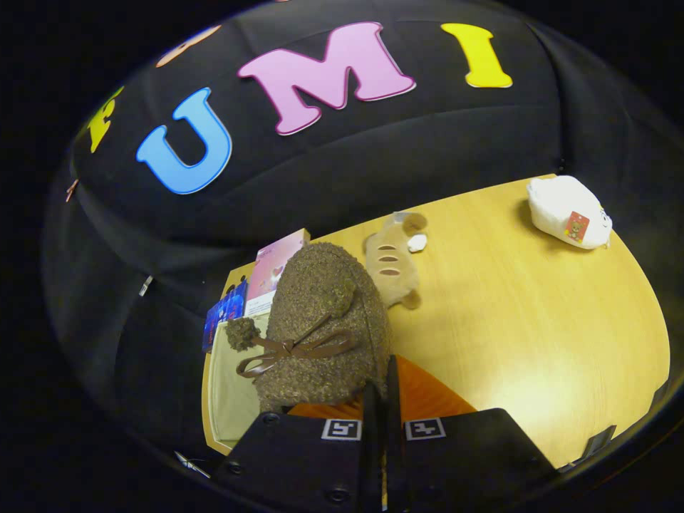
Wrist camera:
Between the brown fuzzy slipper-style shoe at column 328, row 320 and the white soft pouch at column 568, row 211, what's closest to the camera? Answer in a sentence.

It looks like the brown fuzzy slipper-style shoe is nearer.

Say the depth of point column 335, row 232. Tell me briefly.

69.7 centimetres from the camera.

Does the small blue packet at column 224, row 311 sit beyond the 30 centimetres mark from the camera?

yes

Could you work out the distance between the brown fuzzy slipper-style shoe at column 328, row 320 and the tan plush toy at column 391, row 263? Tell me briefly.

31.3 centimetres

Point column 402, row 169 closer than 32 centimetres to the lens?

no

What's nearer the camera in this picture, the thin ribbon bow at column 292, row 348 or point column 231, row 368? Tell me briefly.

The thin ribbon bow at column 292, row 348, I think.

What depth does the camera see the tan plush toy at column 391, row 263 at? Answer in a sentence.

The depth is 42.2 centimetres.

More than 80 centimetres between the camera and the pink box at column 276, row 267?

no

